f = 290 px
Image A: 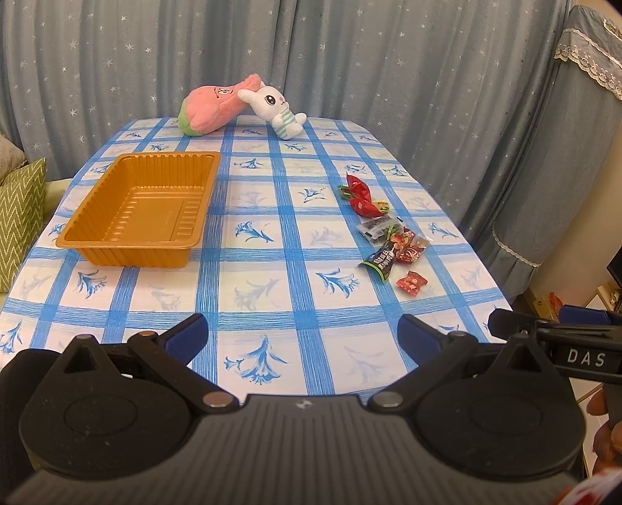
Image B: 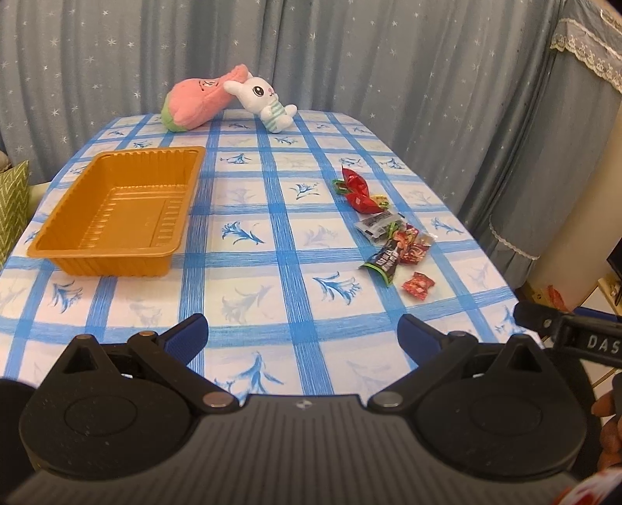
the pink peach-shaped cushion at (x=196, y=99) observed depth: 589 mm
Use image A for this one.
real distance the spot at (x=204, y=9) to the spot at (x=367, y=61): 588 mm
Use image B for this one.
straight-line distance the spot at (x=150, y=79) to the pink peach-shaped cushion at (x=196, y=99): 335 mm
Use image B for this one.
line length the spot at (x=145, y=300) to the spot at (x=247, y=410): 291 mm
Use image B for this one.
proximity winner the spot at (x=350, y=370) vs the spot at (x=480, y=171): the spot at (x=350, y=370)
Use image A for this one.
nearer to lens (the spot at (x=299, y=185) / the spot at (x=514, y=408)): the spot at (x=514, y=408)
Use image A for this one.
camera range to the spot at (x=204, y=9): 644 mm
